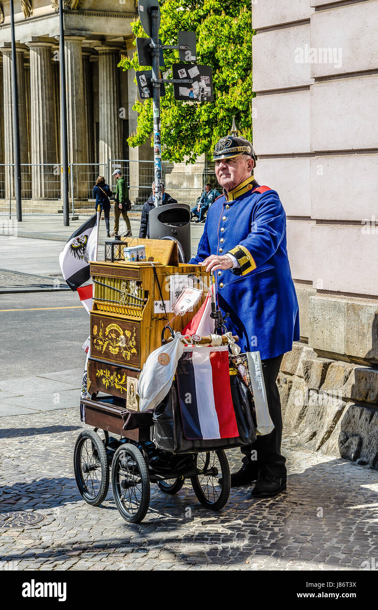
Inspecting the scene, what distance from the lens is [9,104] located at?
42125mm

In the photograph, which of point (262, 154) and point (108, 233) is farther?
point (108, 233)

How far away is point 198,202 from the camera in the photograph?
2989 cm

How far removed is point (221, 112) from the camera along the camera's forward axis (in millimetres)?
24953

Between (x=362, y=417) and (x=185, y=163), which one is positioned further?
(x=185, y=163)

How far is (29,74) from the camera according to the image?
4606cm

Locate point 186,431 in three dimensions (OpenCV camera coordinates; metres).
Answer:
(-0.01, 0.63, 4.21)

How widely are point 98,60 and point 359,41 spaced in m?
41.9

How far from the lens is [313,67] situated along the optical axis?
5957mm

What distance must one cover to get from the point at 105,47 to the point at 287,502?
1484 inches

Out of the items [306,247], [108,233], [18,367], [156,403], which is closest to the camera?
[156,403]

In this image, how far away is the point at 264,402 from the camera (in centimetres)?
451

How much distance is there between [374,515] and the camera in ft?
15.1

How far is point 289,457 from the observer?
5.70m

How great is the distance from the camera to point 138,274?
175 inches

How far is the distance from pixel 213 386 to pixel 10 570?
1316 millimetres

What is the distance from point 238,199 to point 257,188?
0.43 ft

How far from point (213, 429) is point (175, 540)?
60 cm

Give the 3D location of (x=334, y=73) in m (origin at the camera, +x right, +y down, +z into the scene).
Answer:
(1.00, -1.60, 5.81)

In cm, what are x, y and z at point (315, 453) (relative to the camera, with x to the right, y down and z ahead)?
(87, 103, 580)

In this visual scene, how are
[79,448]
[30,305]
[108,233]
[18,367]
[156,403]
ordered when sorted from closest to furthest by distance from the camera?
[156,403] → [79,448] → [18,367] → [30,305] → [108,233]

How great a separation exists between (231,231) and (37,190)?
3386 cm

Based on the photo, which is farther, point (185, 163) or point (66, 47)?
point (66, 47)
